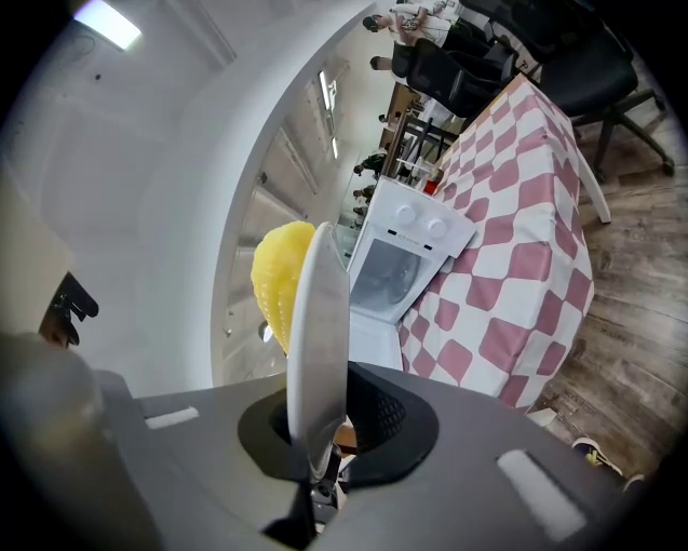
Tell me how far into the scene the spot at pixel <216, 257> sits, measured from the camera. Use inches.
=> From the lens, the spot at pixel <216, 257> is about 48.0 in away.
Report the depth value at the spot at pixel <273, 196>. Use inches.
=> The spot at pixel <273, 196> appears at a camera distance of 139.4 in.
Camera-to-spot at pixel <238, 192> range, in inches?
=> In this image, the depth of the spot at pixel <238, 192> is roughly 47.1 in.
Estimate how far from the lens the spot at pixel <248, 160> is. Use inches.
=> The spot at pixel <248, 160> has a depth from the camera of 44.7 in.
